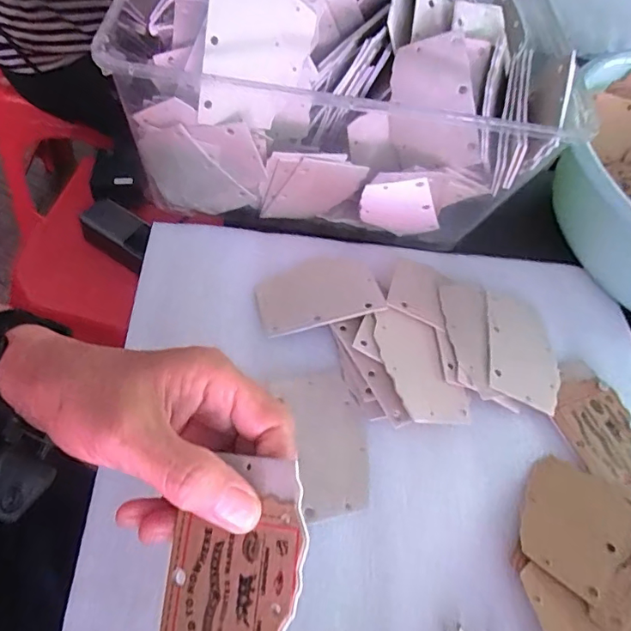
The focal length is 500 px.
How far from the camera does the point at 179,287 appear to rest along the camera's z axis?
0.41m

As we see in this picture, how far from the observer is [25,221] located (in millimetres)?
1064

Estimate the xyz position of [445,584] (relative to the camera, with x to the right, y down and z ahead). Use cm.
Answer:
(6.8, 14.5, 29.2)

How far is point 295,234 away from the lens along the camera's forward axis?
39.8 centimetres

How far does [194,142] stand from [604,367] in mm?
345

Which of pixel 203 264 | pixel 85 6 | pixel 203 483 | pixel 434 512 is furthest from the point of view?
pixel 85 6

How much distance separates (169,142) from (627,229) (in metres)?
0.32

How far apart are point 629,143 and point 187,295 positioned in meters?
0.41

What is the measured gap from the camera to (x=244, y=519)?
0.20 metres

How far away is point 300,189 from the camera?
1.177ft

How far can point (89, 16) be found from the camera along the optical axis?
0.70 metres

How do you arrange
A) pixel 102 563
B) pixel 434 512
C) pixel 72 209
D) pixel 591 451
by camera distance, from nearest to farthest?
pixel 102 563 < pixel 434 512 < pixel 591 451 < pixel 72 209

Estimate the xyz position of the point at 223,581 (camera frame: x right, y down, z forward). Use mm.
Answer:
(-37, 102, 198)

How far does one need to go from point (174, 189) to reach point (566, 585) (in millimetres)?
347

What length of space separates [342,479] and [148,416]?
0.489ft

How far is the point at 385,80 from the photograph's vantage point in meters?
0.36

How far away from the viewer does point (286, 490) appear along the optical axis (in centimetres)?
20.3

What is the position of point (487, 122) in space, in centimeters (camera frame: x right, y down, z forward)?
(9.6, -11.0, 28.8)

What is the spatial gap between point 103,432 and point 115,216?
1.747 ft

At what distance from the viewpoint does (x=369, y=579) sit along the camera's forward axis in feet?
0.94

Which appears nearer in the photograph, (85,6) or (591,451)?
(591,451)

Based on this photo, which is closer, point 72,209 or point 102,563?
point 102,563
